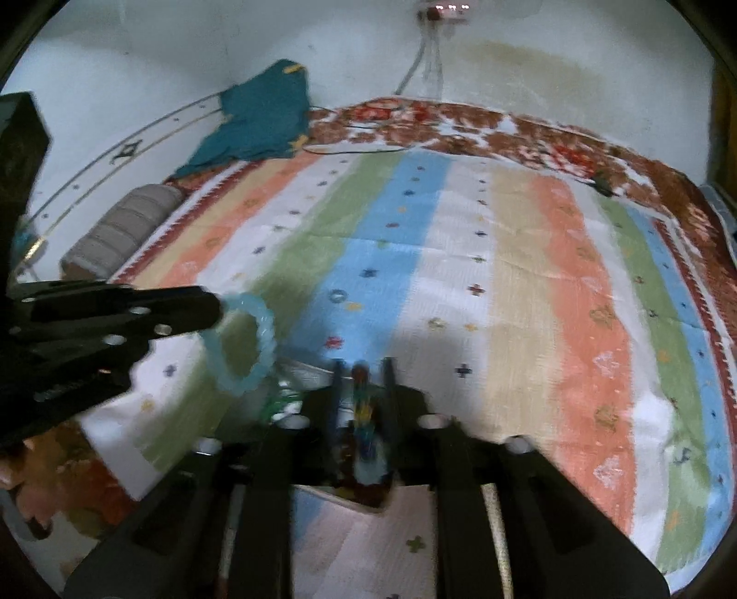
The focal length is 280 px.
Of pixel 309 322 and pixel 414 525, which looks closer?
pixel 414 525

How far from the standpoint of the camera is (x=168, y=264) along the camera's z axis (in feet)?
1.477

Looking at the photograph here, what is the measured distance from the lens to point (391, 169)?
596 millimetres

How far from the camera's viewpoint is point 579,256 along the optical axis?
0.366 metres

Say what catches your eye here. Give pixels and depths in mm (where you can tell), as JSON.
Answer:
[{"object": "sheet", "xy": [507, 258], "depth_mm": 371}, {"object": "multicolour beaded bracelet", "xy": [362, 406]}]

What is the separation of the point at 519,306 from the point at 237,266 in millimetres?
411

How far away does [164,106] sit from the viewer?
684 millimetres

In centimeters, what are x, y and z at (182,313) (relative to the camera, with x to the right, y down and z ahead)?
(-8.2, 0.5, 10.6)

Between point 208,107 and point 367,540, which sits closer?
point 367,540

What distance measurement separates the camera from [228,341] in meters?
0.317

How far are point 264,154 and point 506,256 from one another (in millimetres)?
759

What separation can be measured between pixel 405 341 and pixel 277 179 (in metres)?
0.533

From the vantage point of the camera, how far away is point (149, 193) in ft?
1.892

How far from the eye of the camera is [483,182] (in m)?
0.540

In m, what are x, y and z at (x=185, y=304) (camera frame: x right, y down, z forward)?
(-0.083, 0.001, 0.110)

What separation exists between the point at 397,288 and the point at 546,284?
209 mm

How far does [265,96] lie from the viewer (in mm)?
840

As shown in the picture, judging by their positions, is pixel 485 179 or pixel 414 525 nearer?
pixel 414 525
